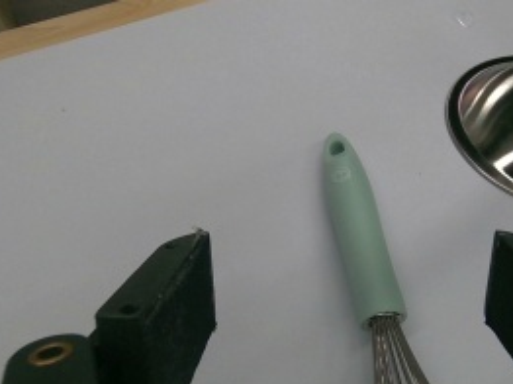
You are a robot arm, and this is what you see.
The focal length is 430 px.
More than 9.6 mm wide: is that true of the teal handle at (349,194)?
yes

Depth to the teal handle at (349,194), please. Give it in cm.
22.2 cm

